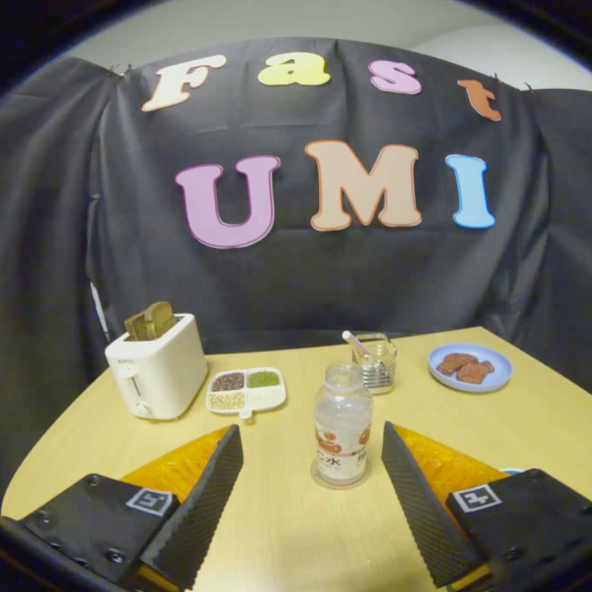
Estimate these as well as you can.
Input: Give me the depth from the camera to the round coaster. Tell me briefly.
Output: 32.2 cm, roughly.
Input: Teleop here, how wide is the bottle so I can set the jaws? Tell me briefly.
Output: 5.6 cm, roughly.
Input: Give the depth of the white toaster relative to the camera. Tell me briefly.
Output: Estimated at 40.7 cm.
